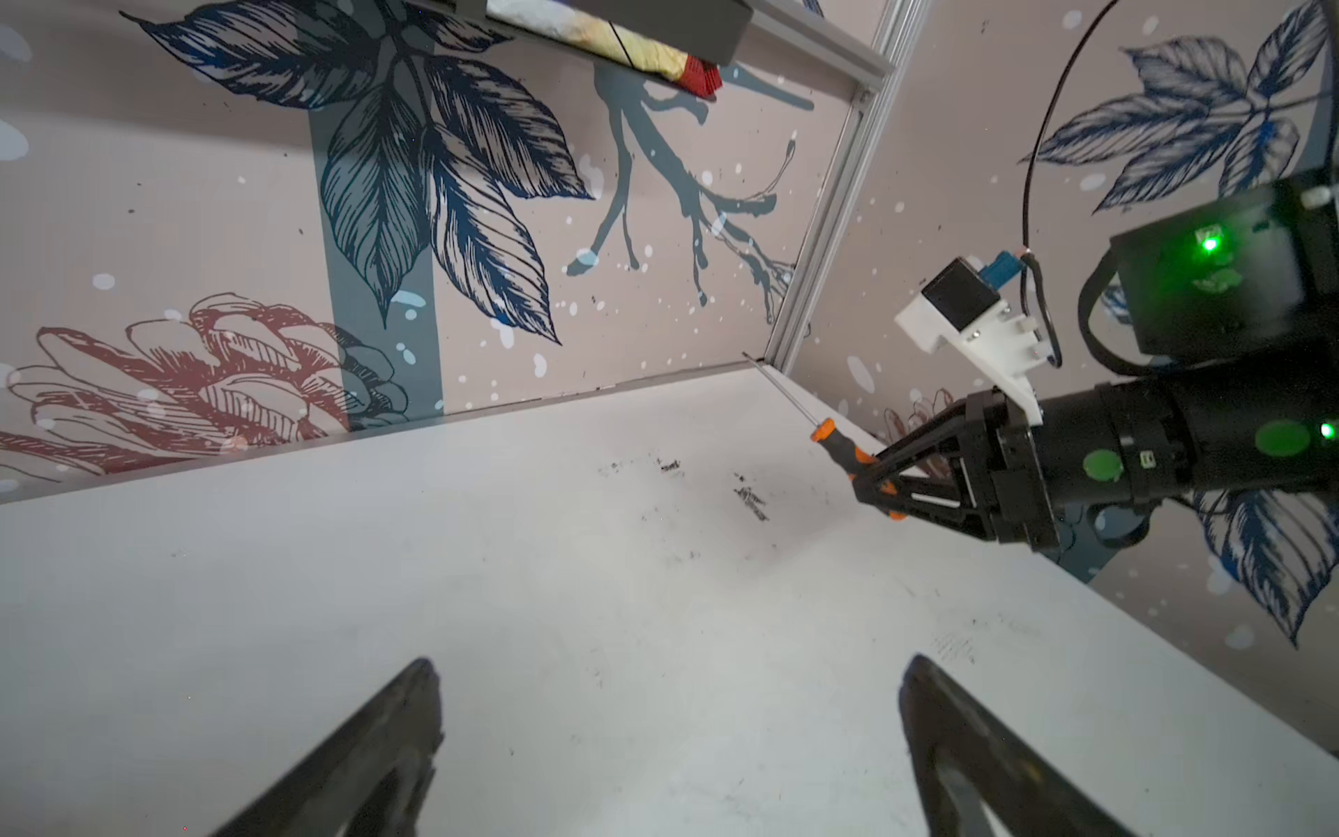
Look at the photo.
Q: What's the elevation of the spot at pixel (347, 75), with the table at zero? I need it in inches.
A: 10.4
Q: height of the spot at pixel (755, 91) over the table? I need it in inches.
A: 13.5
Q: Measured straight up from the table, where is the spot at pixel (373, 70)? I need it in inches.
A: 10.7
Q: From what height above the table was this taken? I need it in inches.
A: 11.9
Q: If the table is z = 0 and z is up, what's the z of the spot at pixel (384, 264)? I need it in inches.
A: 5.2
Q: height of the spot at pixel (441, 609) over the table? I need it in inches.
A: 0.0
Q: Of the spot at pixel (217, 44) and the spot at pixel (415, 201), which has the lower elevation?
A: spot at pixel (415, 201)
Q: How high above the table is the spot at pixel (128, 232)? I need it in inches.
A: 6.0
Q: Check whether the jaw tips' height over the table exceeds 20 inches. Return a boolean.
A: false
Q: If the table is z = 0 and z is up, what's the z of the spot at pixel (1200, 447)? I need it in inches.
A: 9.3
